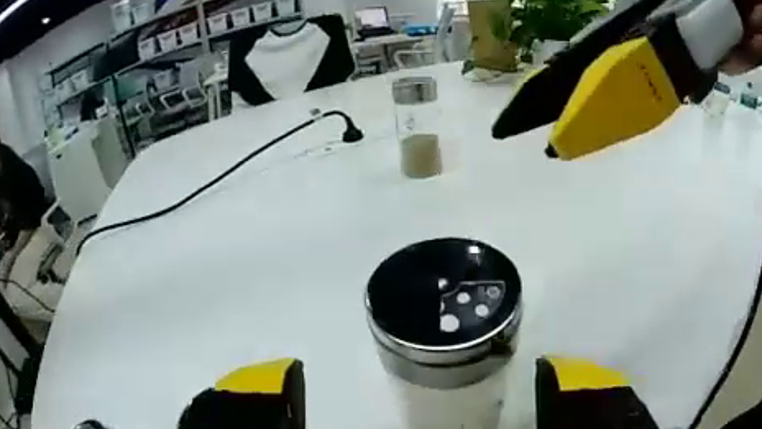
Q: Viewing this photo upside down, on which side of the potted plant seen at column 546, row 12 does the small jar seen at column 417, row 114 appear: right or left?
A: right
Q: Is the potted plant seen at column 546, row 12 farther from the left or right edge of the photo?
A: left
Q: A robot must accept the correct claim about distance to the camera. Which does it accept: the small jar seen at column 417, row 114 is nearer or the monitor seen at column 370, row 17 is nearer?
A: the small jar is nearer
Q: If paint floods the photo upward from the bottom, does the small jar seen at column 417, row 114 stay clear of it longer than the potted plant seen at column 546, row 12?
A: no
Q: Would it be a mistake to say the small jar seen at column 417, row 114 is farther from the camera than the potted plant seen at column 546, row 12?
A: yes
